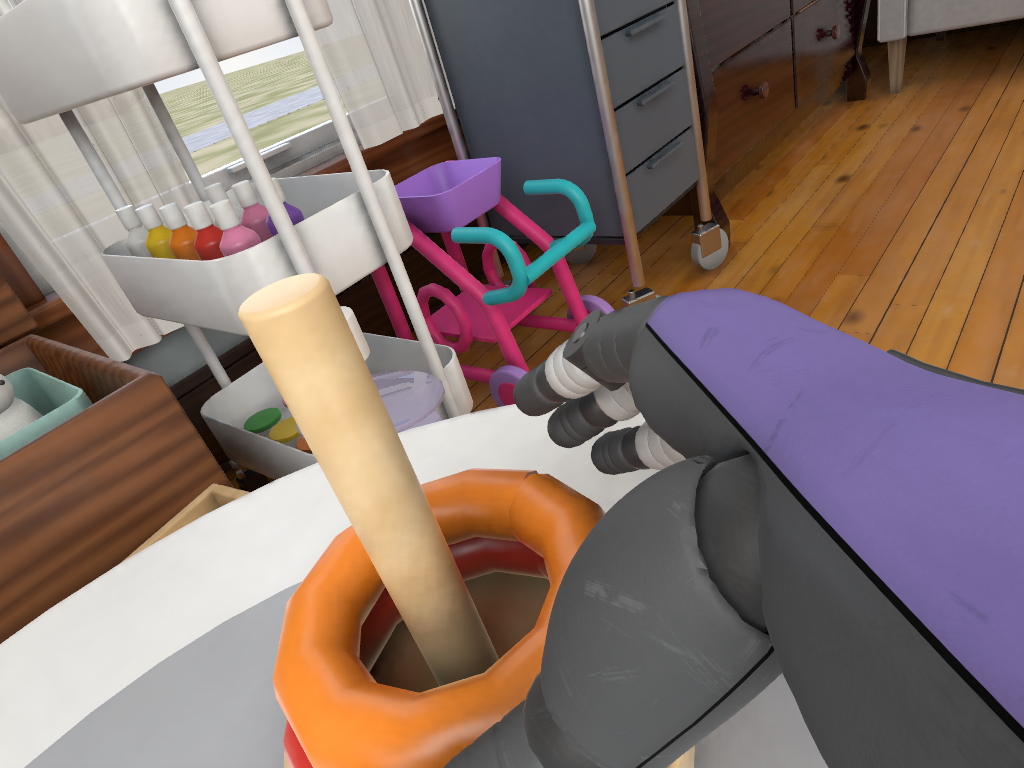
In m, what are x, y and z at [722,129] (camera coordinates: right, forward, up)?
(0.456, 1.449, 0.552)

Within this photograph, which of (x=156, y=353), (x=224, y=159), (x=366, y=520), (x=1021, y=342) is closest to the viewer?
(x=366, y=520)

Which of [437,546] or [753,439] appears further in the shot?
[437,546]

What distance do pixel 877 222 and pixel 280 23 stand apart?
1242 millimetres

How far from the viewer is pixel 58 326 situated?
3.385ft

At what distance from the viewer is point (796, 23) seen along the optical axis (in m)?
1.68

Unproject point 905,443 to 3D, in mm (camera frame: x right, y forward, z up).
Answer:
(38, 64, -6)

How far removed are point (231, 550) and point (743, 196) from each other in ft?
5.58

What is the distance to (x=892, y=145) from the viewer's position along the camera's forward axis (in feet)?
5.74

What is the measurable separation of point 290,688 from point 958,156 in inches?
74.87

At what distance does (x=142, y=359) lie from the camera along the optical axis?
3.777 feet

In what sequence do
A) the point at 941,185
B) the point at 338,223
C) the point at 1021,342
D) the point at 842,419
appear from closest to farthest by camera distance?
the point at 842,419
the point at 338,223
the point at 1021,342
the point at 941,185

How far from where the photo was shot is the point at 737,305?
4.37 inches

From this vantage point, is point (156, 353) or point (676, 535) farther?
point (156, 353)

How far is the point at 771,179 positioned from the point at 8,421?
1.73 meters

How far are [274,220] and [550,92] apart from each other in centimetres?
60.3

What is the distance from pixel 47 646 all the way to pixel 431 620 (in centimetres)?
22.1

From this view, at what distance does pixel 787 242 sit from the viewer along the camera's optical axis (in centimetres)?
144.7

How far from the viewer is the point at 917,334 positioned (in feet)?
3.47

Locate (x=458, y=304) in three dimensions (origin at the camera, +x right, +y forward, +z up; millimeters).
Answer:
(-90, 1122, 133)

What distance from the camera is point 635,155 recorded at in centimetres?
113.6

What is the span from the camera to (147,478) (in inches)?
26.38

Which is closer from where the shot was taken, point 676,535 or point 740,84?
point 676,535
